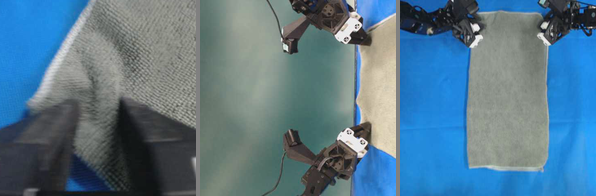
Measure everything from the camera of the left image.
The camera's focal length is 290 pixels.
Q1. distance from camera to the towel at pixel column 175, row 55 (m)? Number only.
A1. 0.162

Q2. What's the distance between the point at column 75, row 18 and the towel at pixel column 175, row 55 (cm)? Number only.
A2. 6.2

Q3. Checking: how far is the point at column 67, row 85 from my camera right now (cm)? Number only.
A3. 15.3

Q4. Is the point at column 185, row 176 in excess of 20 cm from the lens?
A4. no

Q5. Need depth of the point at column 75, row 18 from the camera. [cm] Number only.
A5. 17.1

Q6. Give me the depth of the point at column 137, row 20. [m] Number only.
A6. 0.163

